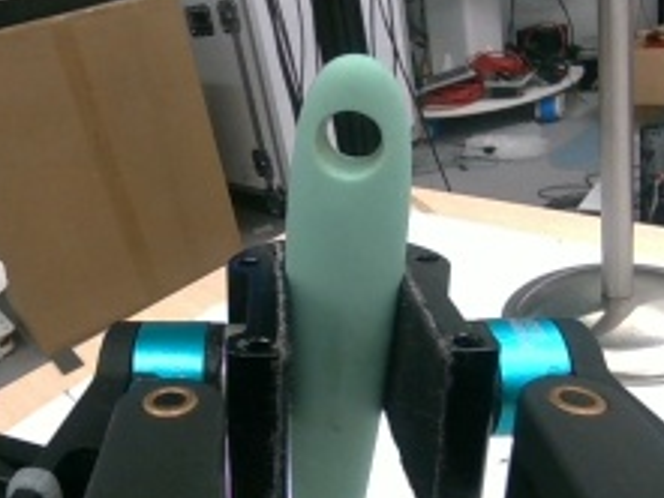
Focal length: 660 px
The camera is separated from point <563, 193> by 2.299 meters.
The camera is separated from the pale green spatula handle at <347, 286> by 0.092 meters.
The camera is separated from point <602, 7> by 0.385 meters.
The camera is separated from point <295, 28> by 1.500 meters.
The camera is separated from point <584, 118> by 2.943 meters.
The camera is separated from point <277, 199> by 2.277 meters.
